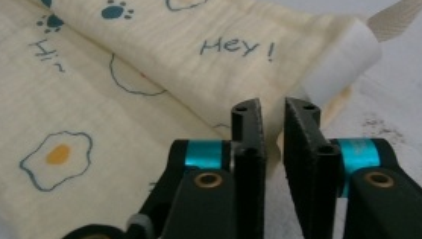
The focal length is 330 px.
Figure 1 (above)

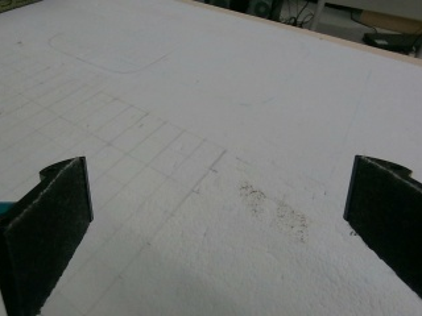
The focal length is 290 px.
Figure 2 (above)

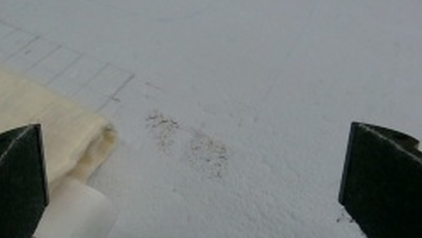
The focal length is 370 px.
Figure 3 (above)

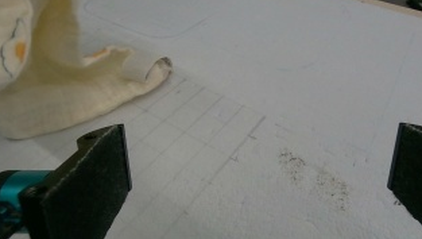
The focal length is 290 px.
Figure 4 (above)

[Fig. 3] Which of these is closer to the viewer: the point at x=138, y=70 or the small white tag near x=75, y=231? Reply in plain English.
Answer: It's the small white tag near x=75, y=231.
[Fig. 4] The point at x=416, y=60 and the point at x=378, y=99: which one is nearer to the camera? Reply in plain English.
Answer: The point at x=378, y=99 sits closer.
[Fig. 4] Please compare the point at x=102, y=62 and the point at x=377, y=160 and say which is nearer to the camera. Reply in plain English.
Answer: The point at x=377, y=160 is closest.
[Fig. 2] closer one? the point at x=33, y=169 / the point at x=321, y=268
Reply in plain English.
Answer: I'd say the point at x=321, y=268.
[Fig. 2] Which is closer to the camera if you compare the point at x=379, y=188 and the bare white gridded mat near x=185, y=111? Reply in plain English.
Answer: The point at x=379, y=188 is closest.
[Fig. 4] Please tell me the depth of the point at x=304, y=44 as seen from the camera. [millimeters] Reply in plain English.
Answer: Depth: 293 millimetres.
